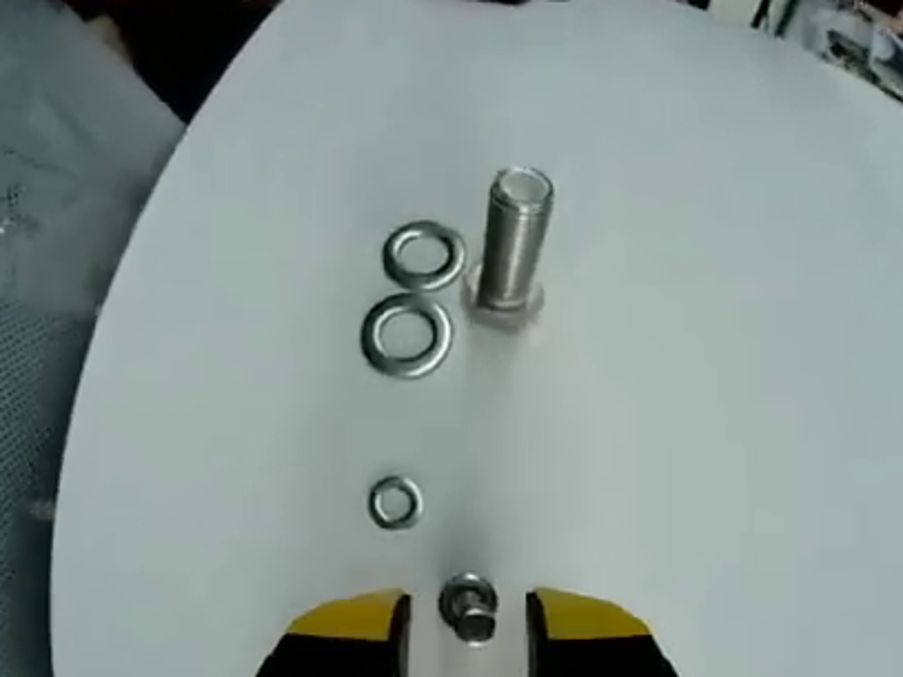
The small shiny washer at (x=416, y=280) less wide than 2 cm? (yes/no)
No
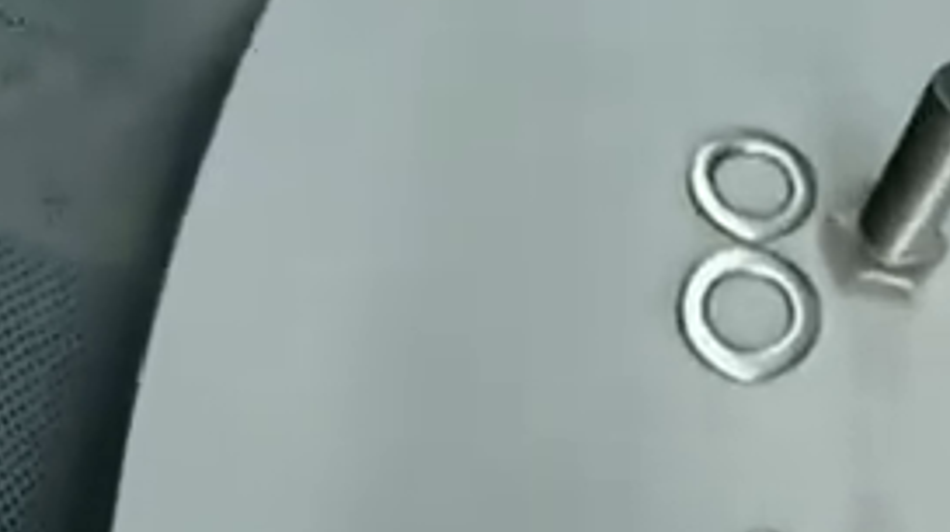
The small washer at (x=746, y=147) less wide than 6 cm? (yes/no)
Yes
